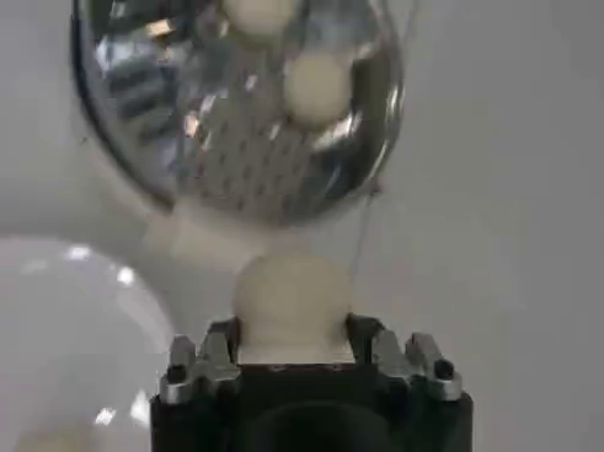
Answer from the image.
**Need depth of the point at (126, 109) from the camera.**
It's 32.1 centimetres away.

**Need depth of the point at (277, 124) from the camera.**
It's 40.6 centimetres away.

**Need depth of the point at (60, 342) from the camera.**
It's 40.1 centimetres away.

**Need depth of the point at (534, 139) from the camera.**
It's 91.1 centimetres away.

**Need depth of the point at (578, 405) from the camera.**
It's 94.8 centimetres away.

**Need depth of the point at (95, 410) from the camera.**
It's 41.4 centimetres away.

